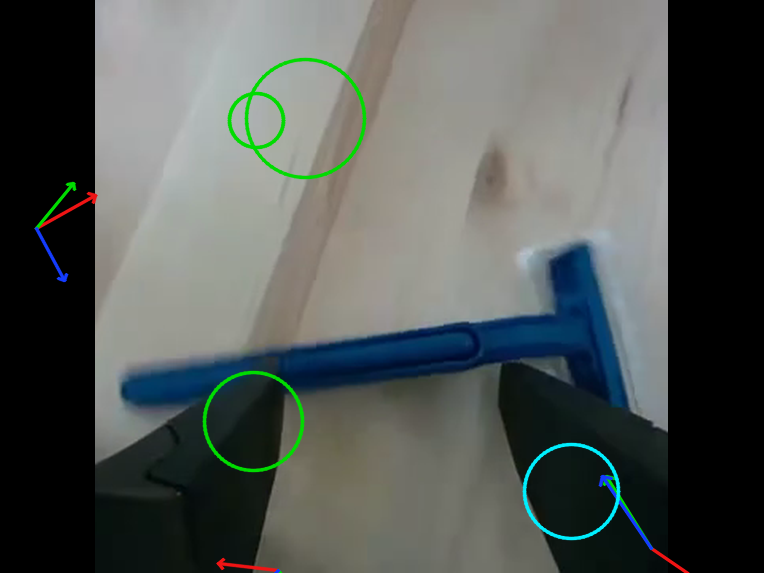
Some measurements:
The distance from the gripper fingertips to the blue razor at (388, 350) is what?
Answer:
0.007 metres.
